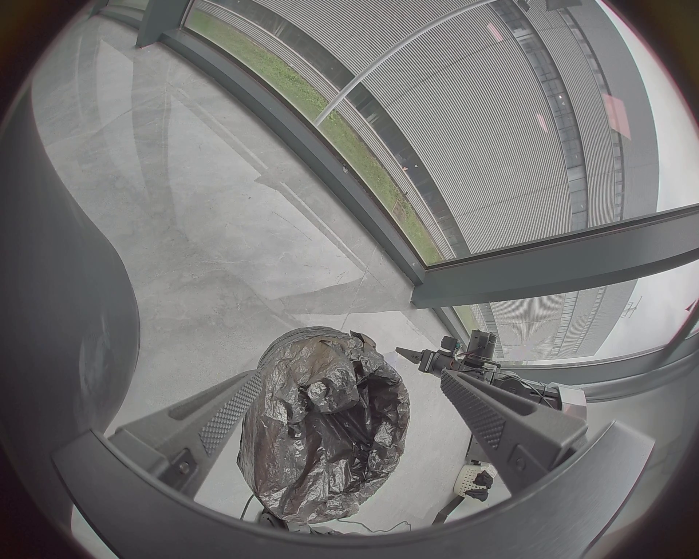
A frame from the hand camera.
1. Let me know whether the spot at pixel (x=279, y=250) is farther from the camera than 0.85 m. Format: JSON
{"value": false}
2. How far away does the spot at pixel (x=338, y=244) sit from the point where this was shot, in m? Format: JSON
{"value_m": 0.528}
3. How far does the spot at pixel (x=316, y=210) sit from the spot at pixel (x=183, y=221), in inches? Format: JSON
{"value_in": 12.7}
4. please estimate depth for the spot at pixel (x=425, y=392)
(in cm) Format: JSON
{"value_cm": 73.9}
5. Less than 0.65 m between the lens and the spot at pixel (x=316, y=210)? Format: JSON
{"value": true}
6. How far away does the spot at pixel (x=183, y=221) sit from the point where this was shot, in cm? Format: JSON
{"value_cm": 27.6}
